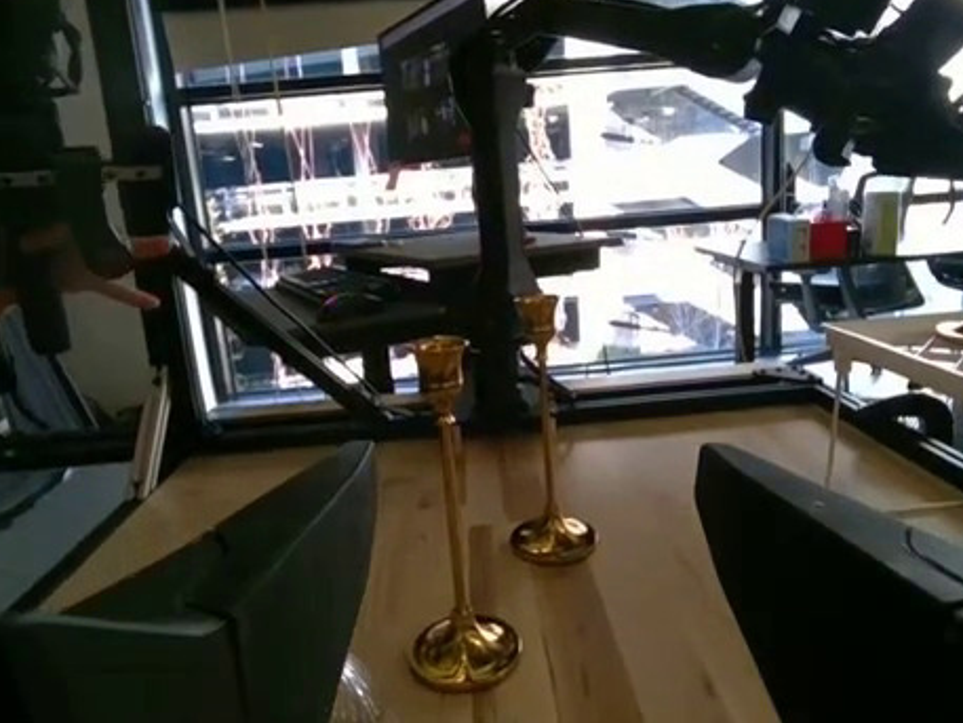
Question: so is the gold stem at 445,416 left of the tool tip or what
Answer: Yes.

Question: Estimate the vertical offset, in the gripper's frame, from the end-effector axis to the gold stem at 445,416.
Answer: 10.5cm down.

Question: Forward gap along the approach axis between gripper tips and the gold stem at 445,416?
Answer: 23.5cm.

